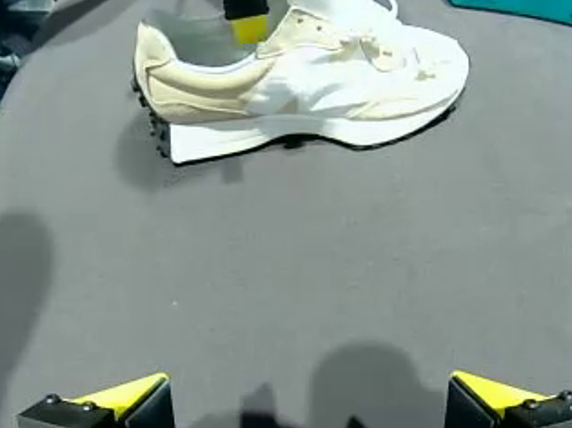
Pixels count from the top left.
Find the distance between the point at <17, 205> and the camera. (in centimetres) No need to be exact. Somewhere near 30 centimetres.
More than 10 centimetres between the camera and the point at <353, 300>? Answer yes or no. Yes.
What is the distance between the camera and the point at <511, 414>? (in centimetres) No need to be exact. Roughly 7 centimetres.
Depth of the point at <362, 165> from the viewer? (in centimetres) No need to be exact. About 31 centimetres from the camera.
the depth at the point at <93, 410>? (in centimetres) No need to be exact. About 7 centimetres.
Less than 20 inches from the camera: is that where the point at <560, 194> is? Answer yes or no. Yes.
